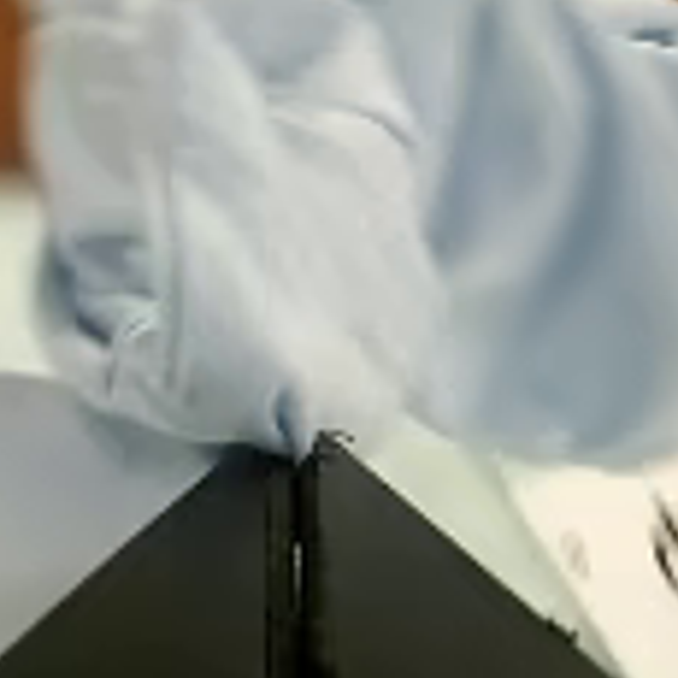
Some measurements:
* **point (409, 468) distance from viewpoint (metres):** 0.963
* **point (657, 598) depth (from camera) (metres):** 1.051
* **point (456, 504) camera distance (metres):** 0.970
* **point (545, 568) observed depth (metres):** 0.988
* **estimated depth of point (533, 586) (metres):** 0.967
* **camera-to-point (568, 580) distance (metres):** 0.997
